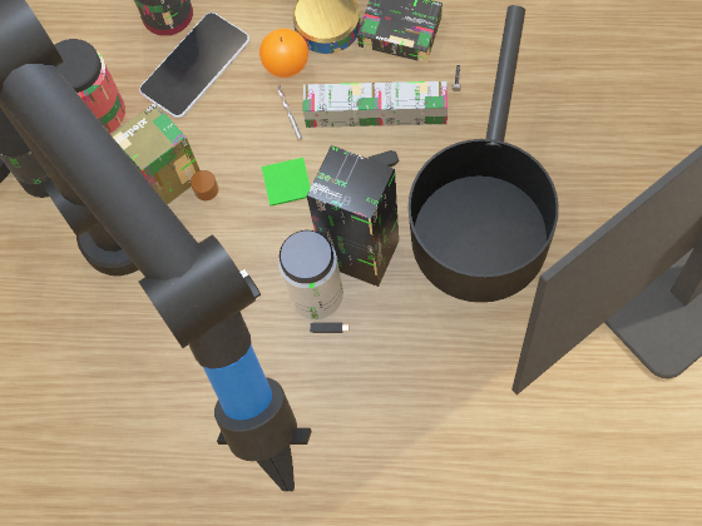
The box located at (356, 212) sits 4.1 feet from the camera.
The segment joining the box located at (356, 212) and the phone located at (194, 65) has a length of 1.4 feet.
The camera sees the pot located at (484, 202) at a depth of 4.8 feet.
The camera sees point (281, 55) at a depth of 4.9 feet.
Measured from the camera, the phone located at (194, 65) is 5.1 feet away.
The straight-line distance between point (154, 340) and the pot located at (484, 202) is 1.4 feet.
